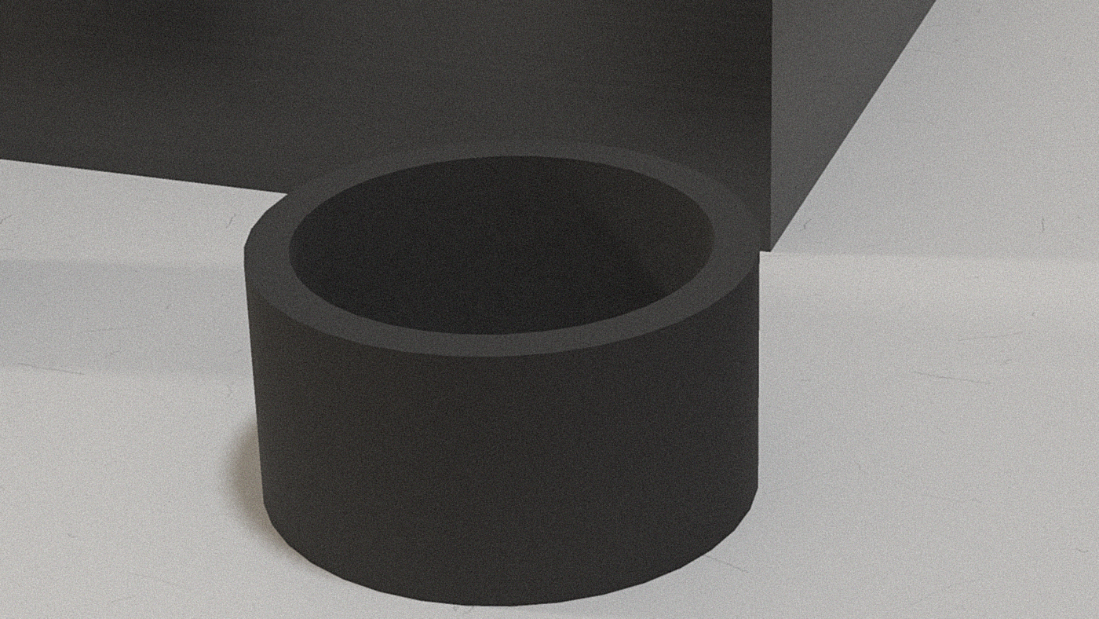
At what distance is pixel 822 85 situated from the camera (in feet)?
2.079

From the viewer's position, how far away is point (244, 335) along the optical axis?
0.578m

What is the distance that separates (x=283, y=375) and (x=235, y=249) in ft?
0.447

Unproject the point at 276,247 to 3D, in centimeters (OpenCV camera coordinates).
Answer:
(-4.9, -1.1, 50.2)

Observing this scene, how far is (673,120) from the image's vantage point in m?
0.602

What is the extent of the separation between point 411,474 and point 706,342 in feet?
0.179

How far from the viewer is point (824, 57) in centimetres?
63.3

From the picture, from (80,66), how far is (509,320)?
0.150 metres

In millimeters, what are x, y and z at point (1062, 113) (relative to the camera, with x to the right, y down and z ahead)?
(123, -47, 673)

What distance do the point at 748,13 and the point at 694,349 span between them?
130 millimetres

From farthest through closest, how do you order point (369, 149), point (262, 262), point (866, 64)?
1. point (866, 64)
2. point (369, 149)
3. point (262, 262)

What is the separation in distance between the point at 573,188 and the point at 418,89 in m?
0.093

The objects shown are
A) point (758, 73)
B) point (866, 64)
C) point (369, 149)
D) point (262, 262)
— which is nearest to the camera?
point (262, 262)

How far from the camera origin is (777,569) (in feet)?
1.608

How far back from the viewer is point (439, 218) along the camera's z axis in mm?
539

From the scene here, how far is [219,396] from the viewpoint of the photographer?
554mm

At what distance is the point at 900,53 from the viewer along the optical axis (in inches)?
27.99

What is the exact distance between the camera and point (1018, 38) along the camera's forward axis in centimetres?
71.9

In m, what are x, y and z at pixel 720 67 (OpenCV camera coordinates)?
(0.036, -0.051, 0.592)

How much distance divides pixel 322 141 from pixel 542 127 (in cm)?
5.4

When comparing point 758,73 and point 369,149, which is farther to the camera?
point 369,149

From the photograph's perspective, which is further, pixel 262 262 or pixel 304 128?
pixel 304 128
